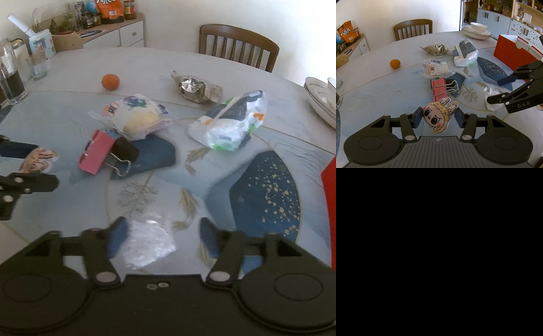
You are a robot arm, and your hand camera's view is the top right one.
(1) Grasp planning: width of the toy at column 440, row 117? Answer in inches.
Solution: 1.7 inches
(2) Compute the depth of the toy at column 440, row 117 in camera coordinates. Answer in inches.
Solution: 5.0 inches
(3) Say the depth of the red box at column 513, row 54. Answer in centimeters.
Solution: 28.3 centimeters
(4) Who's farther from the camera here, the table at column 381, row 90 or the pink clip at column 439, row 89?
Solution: the table
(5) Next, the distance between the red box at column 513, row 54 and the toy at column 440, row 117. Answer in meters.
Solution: 0.374 meters
